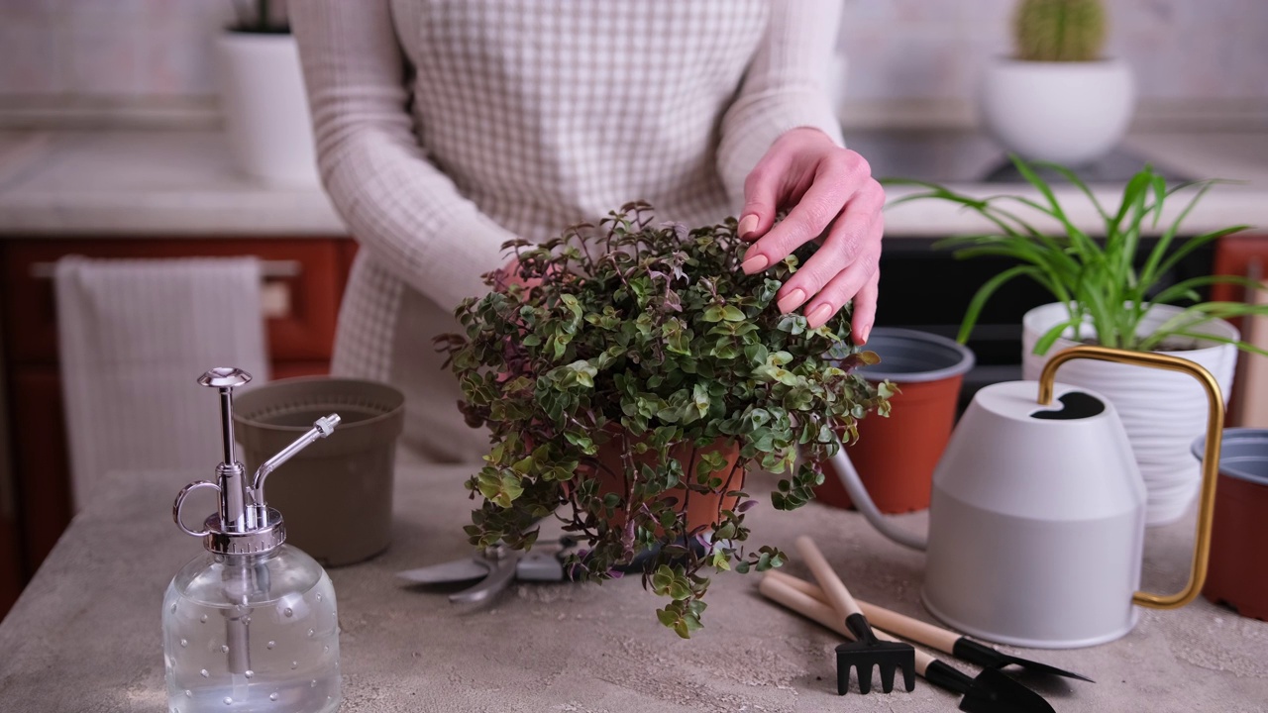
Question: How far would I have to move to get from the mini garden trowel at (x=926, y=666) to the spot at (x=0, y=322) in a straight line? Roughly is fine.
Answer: approximately 5 feet

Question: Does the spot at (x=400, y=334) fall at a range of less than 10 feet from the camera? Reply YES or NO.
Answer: YES

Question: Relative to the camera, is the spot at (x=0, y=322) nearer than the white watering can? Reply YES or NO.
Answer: NO

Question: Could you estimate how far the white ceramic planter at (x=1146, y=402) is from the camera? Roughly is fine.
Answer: approximately 4 feet

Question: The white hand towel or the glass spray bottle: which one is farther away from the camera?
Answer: the white hand towel

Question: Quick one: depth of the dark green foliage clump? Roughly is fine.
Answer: approximately 3 feet

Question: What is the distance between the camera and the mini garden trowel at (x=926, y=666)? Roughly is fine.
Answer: approximately 4 feet

